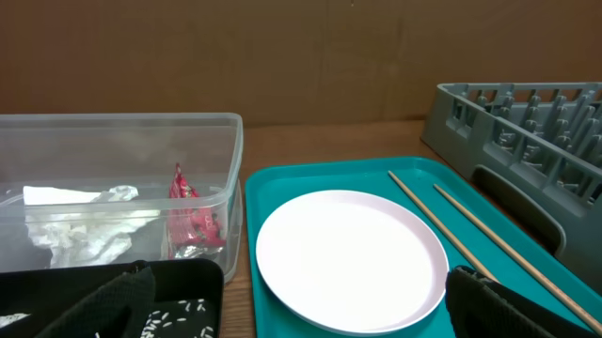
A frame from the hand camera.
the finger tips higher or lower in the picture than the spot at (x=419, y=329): higher
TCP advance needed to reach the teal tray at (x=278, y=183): 306 mm
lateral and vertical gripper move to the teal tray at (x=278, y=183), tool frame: 32 mm to the left, then 133 mm down
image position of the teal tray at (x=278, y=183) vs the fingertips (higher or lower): higher
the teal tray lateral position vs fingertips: 32 mm to the left
